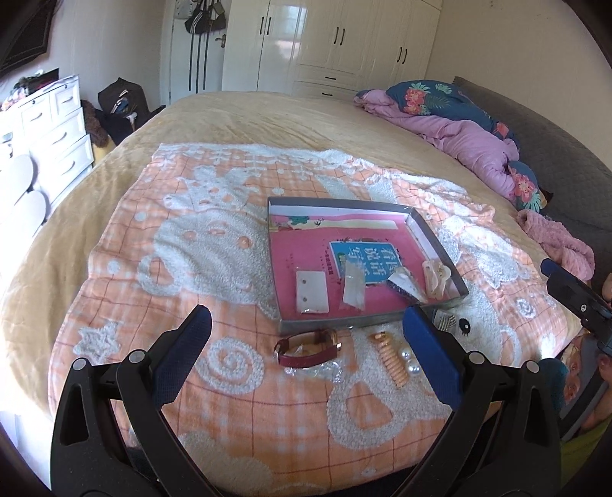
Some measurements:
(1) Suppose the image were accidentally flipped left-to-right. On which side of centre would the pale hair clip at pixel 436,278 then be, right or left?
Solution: left
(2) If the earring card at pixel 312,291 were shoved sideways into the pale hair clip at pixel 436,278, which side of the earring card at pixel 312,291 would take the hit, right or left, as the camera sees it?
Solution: right
